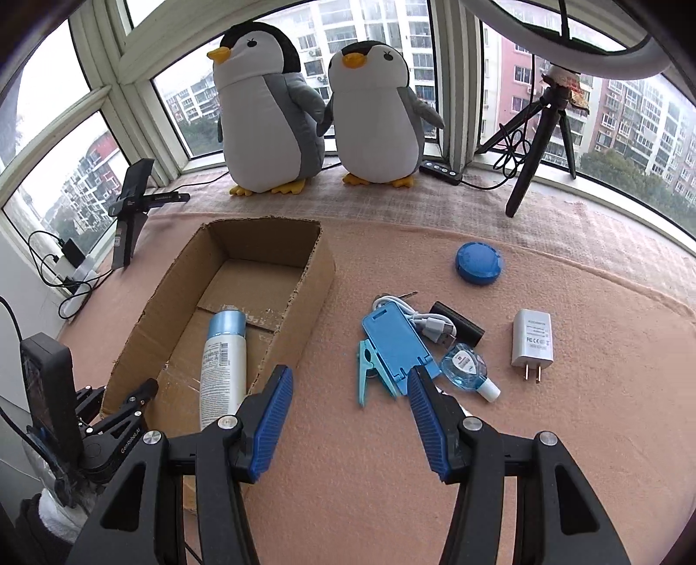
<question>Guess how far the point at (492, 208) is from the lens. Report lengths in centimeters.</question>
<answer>Its depth is about 30.6cm.</answer>
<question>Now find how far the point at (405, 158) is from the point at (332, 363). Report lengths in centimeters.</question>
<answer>Somewhere around 26.6cm.</answer>
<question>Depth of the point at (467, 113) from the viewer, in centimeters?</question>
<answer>27.3cm or so.</answer>
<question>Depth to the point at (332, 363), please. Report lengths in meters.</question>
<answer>I'd estimate 0.236m.</answer>
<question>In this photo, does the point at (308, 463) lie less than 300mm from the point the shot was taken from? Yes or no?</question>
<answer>yes</answer>
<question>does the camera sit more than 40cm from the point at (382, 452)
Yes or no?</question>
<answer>no</answer>
